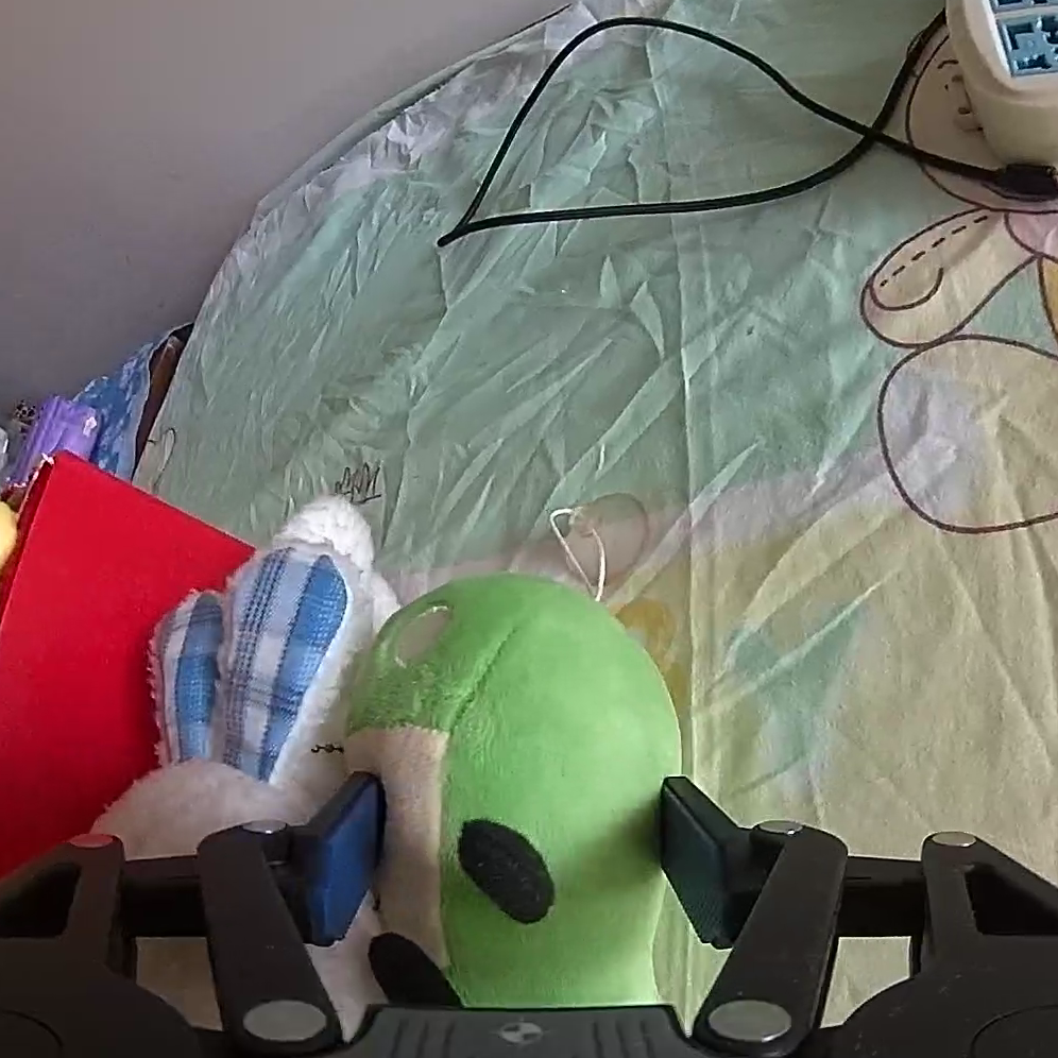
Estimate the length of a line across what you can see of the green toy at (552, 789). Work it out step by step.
Actual span: about 4.2 cm
Edge pixels: (387, 797), (661, 785)
Span in the image = sqrt((661 - 387)^2 + (797 - 785)^2) = 274 px
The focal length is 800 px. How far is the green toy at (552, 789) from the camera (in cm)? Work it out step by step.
Depth = focal length * actual span / span in the image = 800 * 4.2 / 274 = 12.3 cm
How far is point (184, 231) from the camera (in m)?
0.61
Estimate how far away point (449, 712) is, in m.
0.12
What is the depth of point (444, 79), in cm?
41.8
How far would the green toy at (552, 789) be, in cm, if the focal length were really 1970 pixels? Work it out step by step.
Depth = focal length * actual span / span in the image = 1970 * 4.2 / 274 = 30.2 cm
